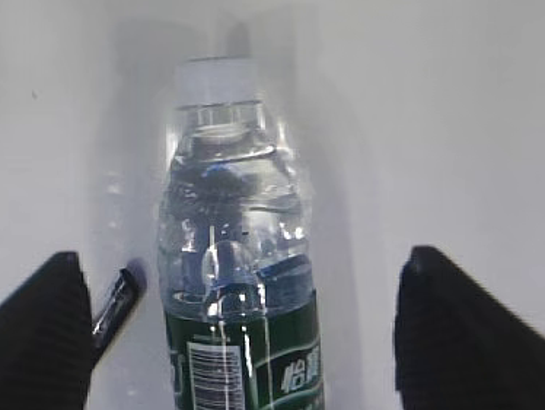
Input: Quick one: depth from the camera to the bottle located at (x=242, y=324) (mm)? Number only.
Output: 266
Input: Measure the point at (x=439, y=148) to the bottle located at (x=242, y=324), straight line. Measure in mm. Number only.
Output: 113
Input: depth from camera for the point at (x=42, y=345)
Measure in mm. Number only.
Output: 95
